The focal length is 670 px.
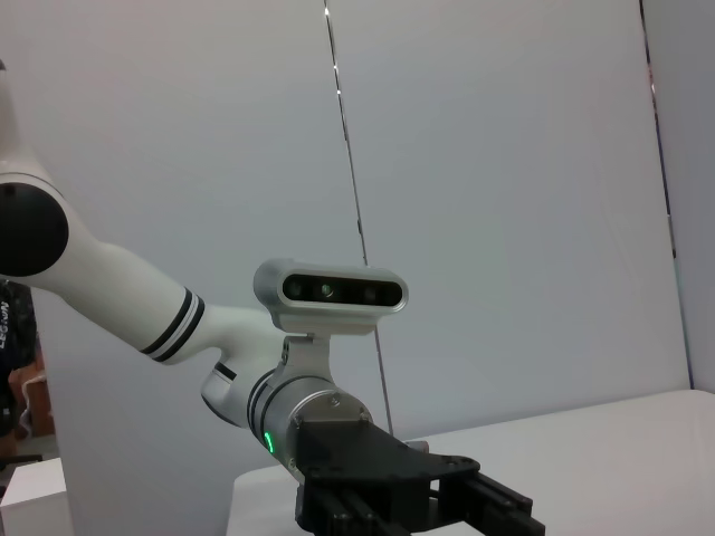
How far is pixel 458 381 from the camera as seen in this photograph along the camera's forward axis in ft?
2.854

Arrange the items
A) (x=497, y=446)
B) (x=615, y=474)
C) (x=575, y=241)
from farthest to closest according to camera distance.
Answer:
(x=575, y=241)
(x=497, y=446)
(x=615, y=474)

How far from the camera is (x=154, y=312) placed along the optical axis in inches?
19.16

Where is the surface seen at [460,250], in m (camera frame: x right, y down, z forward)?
(0.122, -0.024, 0.861)

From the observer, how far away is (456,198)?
0.856 metres

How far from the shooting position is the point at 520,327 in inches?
34.31

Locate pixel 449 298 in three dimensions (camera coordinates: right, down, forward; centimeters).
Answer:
(10.8, 3.8, 86.4)

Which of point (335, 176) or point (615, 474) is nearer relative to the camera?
point (615, 474)

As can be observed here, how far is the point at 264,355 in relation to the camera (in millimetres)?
519

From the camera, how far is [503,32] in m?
0.851

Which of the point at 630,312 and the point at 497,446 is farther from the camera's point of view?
the point at 630,312

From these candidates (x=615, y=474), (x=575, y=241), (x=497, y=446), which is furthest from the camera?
(x=575, y=241)

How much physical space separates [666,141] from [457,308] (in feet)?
1.107

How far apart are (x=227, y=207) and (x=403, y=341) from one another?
0.912 feet

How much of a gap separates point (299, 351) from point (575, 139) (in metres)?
0.551

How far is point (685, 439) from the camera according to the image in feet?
2.338

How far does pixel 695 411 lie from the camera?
0.795 m

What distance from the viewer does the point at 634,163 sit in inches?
34.29

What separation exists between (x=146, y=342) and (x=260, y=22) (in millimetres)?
486

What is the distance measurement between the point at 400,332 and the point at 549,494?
0.298 m

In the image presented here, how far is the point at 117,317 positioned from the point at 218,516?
0.439 m

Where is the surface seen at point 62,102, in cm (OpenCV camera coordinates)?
(-35.8, -19.8, 80.6)

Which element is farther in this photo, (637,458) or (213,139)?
(213,139)
